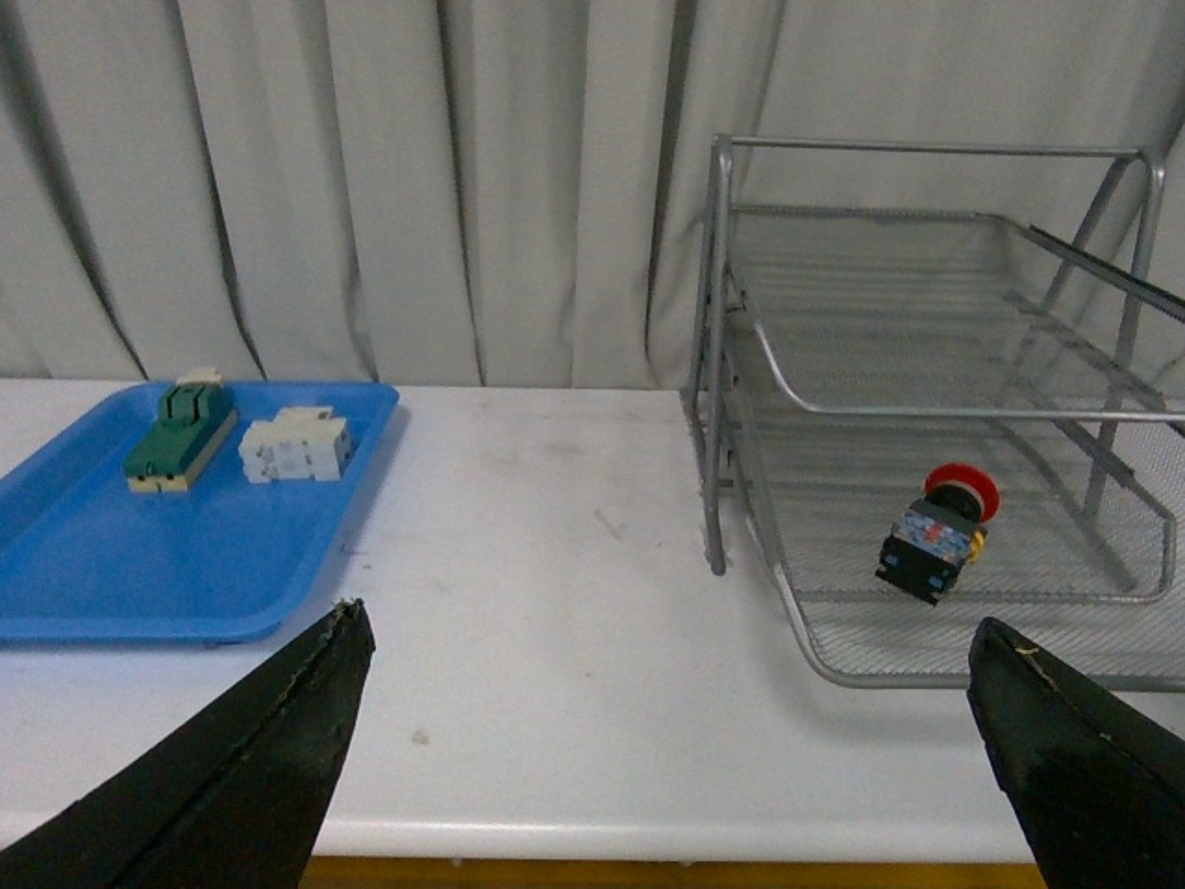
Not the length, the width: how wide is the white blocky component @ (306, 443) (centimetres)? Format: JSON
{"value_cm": 8.7}
